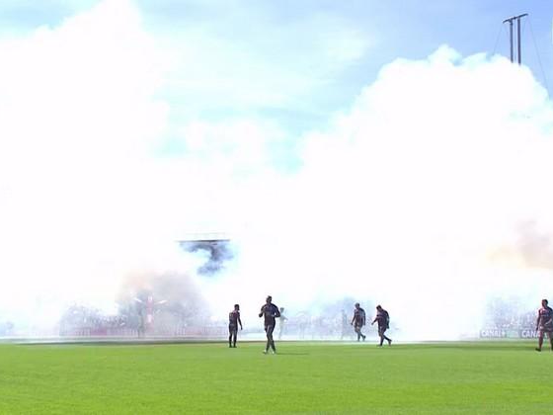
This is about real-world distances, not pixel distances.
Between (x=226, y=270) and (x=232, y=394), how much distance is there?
4719 cm

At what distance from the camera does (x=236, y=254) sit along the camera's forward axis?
6389 cm

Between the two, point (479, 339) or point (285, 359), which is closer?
point (285, 359)

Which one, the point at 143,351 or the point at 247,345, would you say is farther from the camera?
the point at 247,345

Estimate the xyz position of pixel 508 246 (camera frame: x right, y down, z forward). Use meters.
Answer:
(11.33, 1.91, 48.34)

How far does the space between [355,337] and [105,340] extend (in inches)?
552

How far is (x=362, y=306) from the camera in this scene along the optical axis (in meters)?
58.3

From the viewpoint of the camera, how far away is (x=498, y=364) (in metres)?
24.3

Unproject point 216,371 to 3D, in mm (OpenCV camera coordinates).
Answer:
(-1391, 3804, 22798)

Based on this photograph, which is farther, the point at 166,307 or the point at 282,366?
the point at 166,307

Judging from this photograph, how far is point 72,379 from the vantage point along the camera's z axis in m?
20.4

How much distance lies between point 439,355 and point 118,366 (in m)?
9.59

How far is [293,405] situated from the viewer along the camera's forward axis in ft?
50.1

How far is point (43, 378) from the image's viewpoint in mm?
20681

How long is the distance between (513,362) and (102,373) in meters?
10.5

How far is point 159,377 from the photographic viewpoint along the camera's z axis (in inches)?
813

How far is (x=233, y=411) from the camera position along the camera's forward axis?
14480 mm

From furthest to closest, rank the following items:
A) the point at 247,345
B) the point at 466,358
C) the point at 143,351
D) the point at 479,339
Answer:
the point at 479,339, the point at 247,345, the point at 143,351, the point at 466,358

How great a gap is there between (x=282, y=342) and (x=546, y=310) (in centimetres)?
1452

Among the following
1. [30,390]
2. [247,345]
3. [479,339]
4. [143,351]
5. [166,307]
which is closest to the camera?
[30,390]

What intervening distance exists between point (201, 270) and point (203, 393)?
47.0 meters

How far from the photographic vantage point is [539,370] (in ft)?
72.9

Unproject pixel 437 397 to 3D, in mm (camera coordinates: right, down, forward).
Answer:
(2652, 3126, 16206)
